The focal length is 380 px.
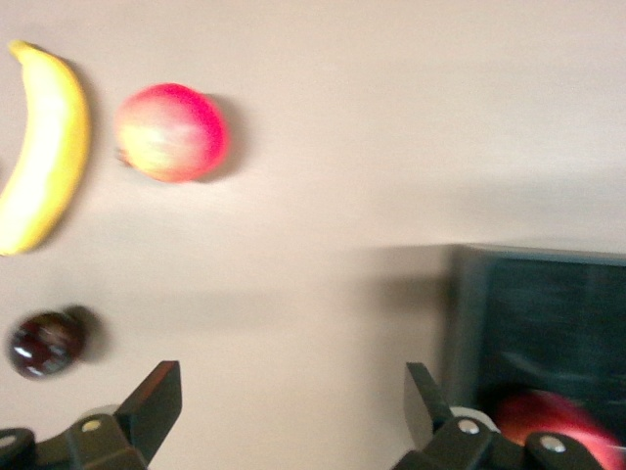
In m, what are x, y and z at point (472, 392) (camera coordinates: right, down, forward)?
(0.140, 0.137, 0.337)

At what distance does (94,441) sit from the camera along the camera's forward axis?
97 millimetres

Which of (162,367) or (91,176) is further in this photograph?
(91,176)

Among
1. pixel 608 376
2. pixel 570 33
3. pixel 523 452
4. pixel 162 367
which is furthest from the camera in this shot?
pixel 608 376

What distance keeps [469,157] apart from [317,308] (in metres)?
0.18

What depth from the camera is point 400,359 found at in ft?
1.12

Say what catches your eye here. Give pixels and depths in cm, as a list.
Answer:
- apple (550, 411): 28.6 cm
- box (548, 313): 32.2 cm
- banana (44, 147): 31.5 cm

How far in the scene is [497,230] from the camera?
0.32m

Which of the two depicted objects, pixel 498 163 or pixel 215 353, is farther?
pixel 215 353

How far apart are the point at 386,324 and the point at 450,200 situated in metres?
0.12

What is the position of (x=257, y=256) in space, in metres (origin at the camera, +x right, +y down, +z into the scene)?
(-0.053, 0.015, 0.345)

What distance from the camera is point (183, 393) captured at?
371 millimetres

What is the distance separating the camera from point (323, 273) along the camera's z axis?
1.116 ft

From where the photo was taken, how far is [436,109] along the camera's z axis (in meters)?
0.31

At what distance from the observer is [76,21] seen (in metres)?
0.34

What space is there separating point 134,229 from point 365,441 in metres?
0.29

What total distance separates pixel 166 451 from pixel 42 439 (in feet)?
0.45

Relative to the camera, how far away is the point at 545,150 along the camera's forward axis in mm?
307
